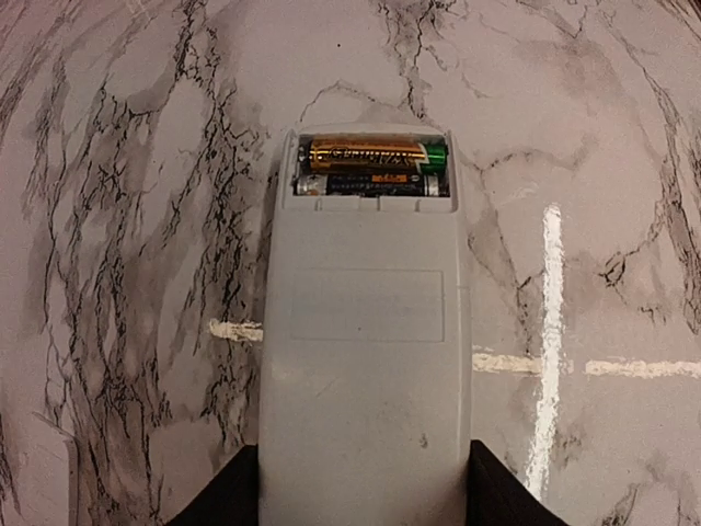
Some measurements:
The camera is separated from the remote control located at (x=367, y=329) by 9 centimeters.
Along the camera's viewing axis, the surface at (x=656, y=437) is 9 centimeters out.
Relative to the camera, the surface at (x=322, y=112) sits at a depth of 13 centimeters.
